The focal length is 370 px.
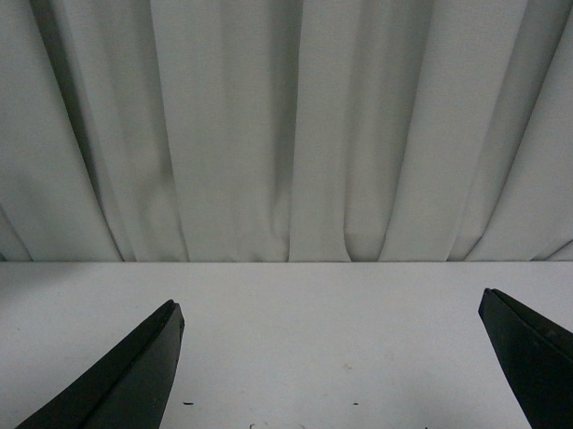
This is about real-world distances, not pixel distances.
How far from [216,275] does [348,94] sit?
0.291m

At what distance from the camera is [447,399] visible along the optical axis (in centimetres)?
34.6

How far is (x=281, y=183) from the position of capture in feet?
1.487

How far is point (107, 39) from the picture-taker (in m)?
0.362

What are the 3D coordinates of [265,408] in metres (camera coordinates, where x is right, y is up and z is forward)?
(-0.020, -0.179, 0.336)

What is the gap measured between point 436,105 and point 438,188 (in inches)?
4.06

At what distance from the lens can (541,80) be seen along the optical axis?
0.390 m

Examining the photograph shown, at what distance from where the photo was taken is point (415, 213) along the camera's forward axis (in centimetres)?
46.4

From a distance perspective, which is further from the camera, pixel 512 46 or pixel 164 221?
pixel 164 221

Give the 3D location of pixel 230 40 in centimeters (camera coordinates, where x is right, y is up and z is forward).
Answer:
(-5.3, 16.5, 35.2)

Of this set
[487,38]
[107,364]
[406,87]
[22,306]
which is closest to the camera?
[107,364]

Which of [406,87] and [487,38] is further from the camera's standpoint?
[406,87]

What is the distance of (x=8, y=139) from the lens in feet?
1.384

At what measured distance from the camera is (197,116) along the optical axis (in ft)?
1.283

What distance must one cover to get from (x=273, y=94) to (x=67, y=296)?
36.7cm

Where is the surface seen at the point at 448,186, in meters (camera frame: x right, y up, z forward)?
(0.190, 0.033, 0.435)

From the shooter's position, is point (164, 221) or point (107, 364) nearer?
point (107, 364)

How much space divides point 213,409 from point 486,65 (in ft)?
1.357

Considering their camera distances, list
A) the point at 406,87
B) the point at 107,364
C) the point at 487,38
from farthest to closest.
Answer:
the point at 406,87 > the point at 487,38 > the point at 107,364

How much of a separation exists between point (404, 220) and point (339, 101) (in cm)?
18.2

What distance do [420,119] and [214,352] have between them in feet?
1.082

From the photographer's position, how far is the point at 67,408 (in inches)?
2.63

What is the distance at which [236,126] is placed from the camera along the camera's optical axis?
0.402 m
